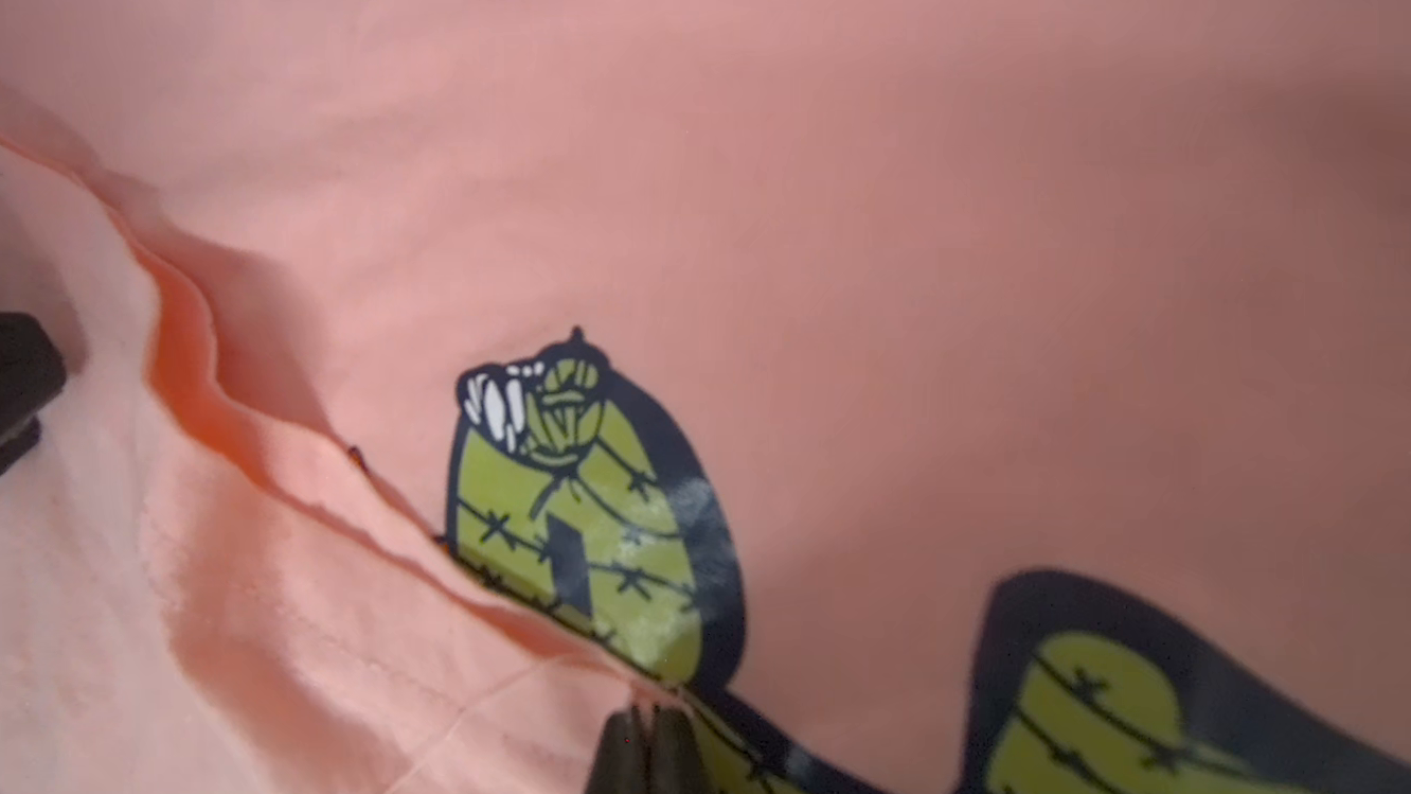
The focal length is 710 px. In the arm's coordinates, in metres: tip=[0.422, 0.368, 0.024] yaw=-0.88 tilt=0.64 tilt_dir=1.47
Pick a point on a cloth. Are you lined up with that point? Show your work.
Cloth: pixel (888, 168)
Going straight down, the gripper lands at: (643, 744)
Offset right in the picture ~ 0.030 m
Offset up in the picture ~ 0.068 m
Picture right, in the arm's axes = (cos(yaw), sin(yaw)) = (cos(-0.88), sin(-0.88)) = (0.637, -0.771)
Picture up, in the arm's axes = (-sin(yaw), cos(yaw)) = (0.771, 0.637)
Move = offset right * picture right + offset up * picture up = 0.030 * (0.637, -0.771) + 0.068 * (0.771, 0.637) = (0.072, 0.020) m
Target = tip + move = (0.422, 0.368) + (0.072, 0.020) = (0.494, 0.388) m
Length of the move = sqrt(0.072**2 + 0.020**2) = 0.075 m
Lined up (within 0.02 m)? 0.075 >= 0.02, so no
